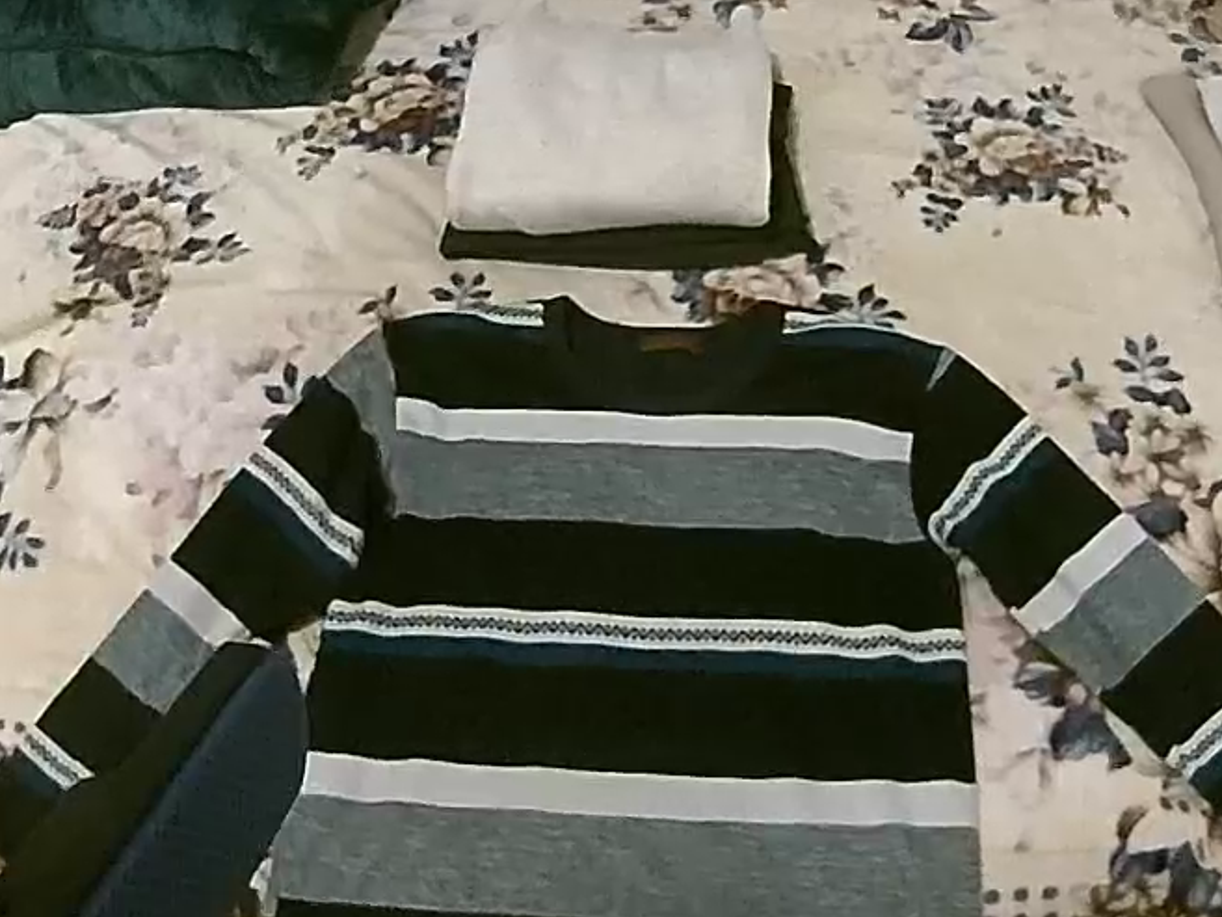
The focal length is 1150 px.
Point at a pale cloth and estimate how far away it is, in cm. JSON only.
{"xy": [592, 129], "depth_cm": 90.8}
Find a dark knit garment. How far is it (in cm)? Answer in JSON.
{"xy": [633, 826], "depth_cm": 63.0}
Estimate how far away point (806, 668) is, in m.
0.691
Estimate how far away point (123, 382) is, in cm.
79.6
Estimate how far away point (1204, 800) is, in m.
0.626
